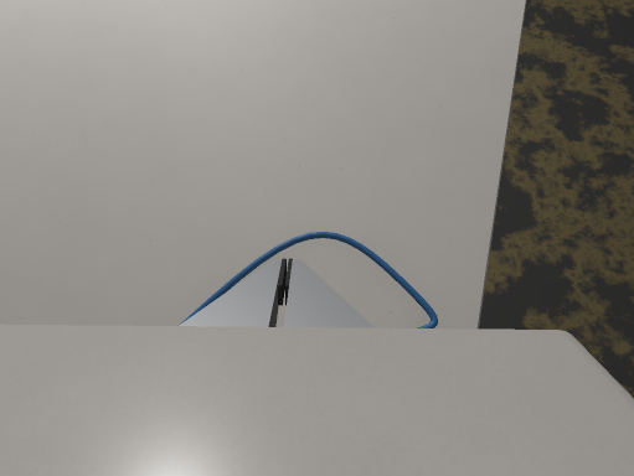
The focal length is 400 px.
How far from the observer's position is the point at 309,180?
1.451ft

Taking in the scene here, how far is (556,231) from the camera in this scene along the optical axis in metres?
1.277

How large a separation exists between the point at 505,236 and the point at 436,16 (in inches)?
35.55

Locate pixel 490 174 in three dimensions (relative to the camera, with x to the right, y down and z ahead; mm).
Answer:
(188, -70, 436)

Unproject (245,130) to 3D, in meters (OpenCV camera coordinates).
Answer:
(-0.088, -0.130, 0.475)

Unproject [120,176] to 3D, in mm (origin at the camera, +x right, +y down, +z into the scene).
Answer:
(-229, -72, 455)

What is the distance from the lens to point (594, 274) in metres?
1.215

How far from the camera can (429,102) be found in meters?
0.480

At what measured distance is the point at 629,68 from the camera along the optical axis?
1.538 metres

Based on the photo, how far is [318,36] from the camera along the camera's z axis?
53.6 centimetres

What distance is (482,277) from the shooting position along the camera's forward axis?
38.9 cm

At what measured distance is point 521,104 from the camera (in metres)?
1.489

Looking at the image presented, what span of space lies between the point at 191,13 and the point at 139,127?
0.700 ft

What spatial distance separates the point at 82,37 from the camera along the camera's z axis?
55.8 centimetres
